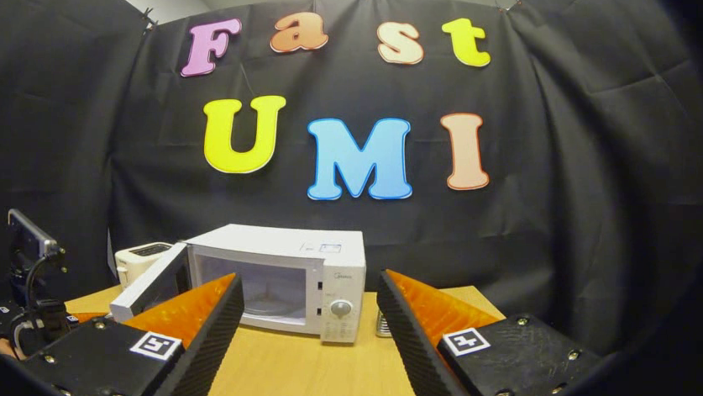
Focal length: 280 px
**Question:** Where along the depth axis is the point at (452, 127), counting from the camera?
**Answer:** 0.878 m from the camera.

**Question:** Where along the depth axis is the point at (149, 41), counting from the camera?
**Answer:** 0.855 m from the camera.

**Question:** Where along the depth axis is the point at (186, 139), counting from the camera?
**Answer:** 0.865 m from the camera.

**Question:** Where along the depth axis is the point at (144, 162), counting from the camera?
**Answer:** 0.864 m from the camera.

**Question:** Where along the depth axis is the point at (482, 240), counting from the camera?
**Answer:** 0.863 m from the camera.

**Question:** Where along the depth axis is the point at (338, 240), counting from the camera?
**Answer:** 0.674 m from the camera.

